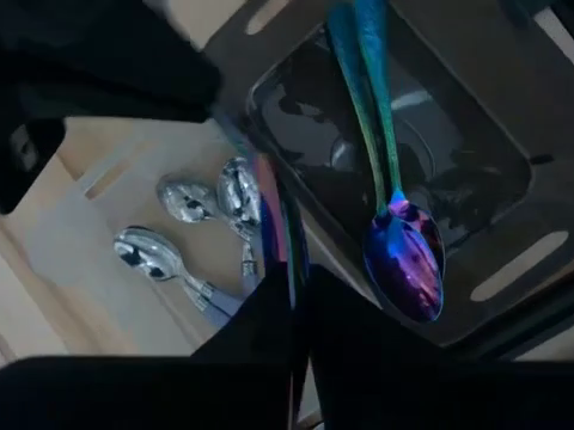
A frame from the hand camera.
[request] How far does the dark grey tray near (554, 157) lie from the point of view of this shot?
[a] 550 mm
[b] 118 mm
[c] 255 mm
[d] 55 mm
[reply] [c] 255 mm
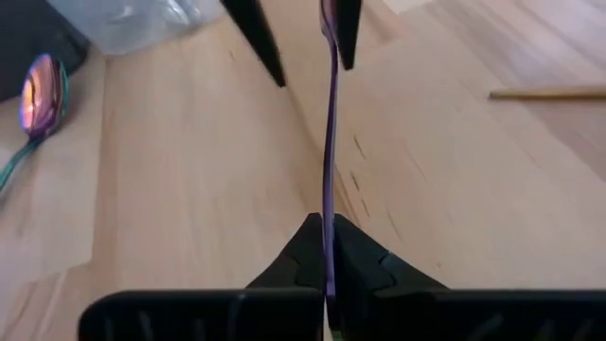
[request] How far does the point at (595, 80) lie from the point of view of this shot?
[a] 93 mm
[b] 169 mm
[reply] [b] 169 mm
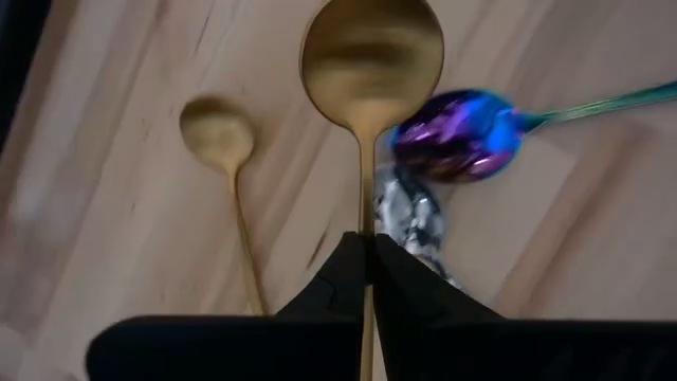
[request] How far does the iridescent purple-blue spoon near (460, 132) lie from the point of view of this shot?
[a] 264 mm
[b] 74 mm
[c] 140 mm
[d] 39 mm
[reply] [c] 140 mm
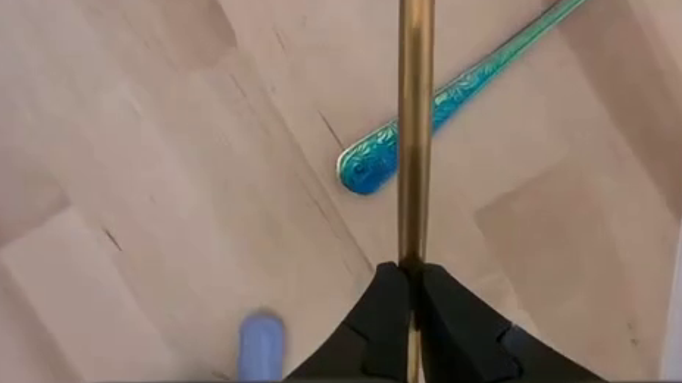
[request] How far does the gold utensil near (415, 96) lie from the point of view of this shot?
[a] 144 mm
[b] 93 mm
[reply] [b] 93 mm
